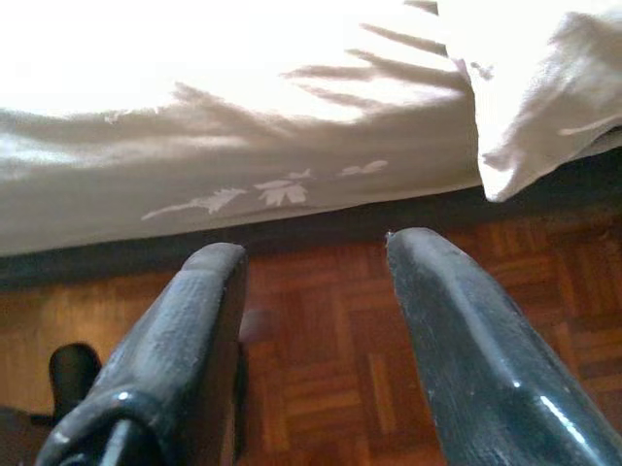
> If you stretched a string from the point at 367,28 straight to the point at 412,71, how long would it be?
About 0.039m
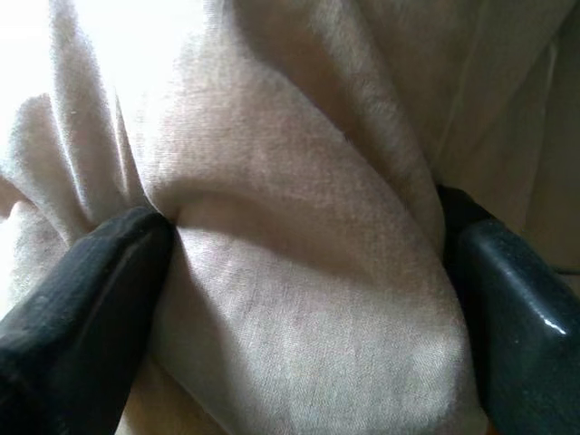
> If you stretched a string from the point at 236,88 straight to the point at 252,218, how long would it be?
About 0.025m
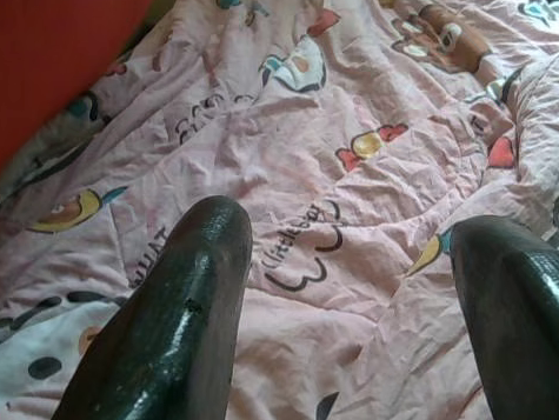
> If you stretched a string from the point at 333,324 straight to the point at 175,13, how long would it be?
About 0.593m
